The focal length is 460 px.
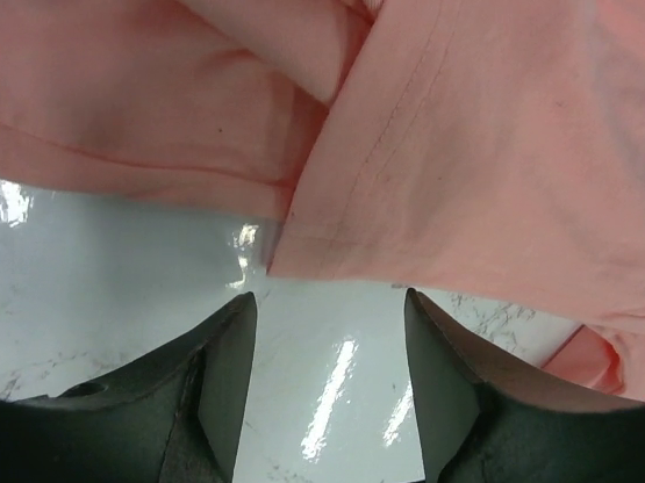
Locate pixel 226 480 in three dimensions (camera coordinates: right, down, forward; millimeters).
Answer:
(-23, 57, 108)

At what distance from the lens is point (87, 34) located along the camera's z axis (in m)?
0.111

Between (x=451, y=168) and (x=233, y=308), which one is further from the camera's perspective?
(x=451, y=168)

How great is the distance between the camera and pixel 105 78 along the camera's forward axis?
0.381 feet

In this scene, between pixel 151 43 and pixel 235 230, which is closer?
pixel 151 43

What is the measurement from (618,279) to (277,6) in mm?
229

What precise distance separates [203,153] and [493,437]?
0.347 feet

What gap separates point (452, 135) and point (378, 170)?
0.098 feet

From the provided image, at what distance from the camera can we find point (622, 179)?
0.670ft

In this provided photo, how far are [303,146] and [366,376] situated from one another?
115mm

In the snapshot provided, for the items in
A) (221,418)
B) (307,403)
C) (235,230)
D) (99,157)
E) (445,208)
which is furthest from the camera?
(307,403)

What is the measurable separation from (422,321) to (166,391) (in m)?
0.067

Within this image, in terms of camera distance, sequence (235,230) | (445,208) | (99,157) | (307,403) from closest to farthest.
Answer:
(99,157) < (235,230) < (445,208) < (307,403)

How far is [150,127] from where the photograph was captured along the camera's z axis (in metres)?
0.125

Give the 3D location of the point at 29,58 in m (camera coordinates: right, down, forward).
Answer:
(-0.069, -0.043, 0.109)

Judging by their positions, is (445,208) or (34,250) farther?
(445,208)

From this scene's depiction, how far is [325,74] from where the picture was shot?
136 millimetres

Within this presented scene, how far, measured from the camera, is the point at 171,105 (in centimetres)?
12.5

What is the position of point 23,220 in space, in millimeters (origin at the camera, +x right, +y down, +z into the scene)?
(-81, -6, 125)

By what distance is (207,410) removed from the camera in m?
0.091

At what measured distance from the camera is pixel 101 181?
0.127m

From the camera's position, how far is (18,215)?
124mm

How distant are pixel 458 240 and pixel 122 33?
0.455ft
